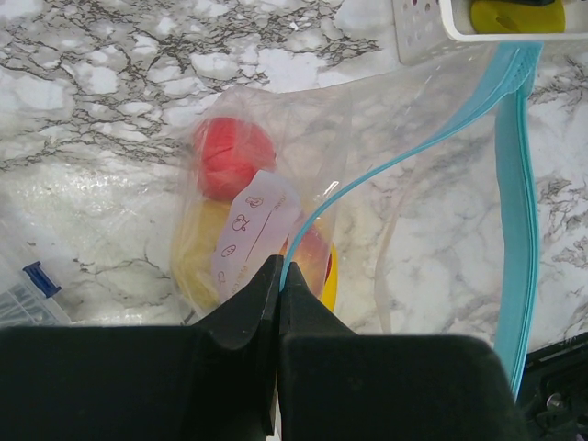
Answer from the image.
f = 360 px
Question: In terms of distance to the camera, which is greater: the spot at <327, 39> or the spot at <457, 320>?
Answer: Comparing how far the spot at <327, 39> and the spot at <457, 320> are from the camera, the farther is the spot at <457, 320>.

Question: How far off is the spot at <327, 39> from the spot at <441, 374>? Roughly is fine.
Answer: From the spot at <441, 374> to the spot at <327, 39> it is 14 inches.

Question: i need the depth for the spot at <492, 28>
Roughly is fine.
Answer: The spot at <492, 28> lies at roughly 14 inches from the camera.

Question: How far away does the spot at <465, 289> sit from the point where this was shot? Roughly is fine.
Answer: The camera is separated from the spot at <465, 289> by 16 inches.

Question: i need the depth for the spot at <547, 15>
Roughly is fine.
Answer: Looking through the camera, the spot at <547, 15> is about 14 inches away.

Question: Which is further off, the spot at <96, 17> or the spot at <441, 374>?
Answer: Between the spot at <96, 17> and the spot at <441, 374>, the more distant from the lens is the spot at <96, 17>.

